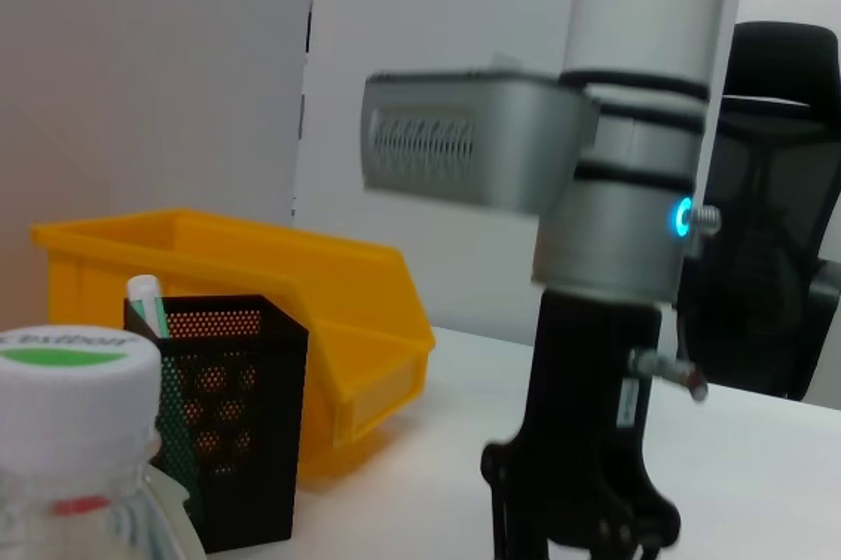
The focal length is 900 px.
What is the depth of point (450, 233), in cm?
89.5
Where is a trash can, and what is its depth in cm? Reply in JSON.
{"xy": [297, 291], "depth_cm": 48.8}
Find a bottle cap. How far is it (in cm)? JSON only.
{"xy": [67, 367], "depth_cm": 15.4}
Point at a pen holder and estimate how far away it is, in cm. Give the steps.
Location: (232, 410)
Endpoints: (215, 296), (218, 552)
Span in pixels = √((218 − 215)² + (552 − 296)²) = 256 px
Actual span ≈ 12.9 cm
Distance = focal length × actual span ÷ span in pixels = 900 × 12.9 ÷ 256 = 45.4 cm
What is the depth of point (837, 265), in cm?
196.1
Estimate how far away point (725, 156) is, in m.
2.272
